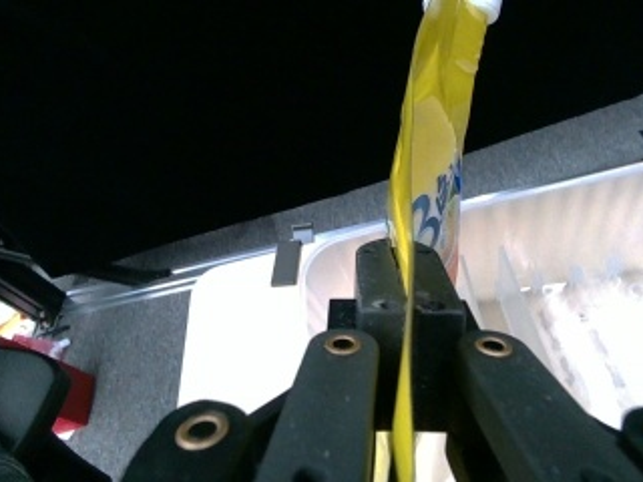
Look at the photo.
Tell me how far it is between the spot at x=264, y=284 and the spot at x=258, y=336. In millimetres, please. 47 mm
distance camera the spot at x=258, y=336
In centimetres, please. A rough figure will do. Somewhere near 33 cm.
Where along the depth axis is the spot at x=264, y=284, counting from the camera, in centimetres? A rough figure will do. Roughly 36 cm.
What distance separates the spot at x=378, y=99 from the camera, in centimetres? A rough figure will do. Maybe 80 cm.
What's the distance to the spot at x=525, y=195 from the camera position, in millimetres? Close to 239 mm.
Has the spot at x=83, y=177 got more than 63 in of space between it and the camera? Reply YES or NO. NO.
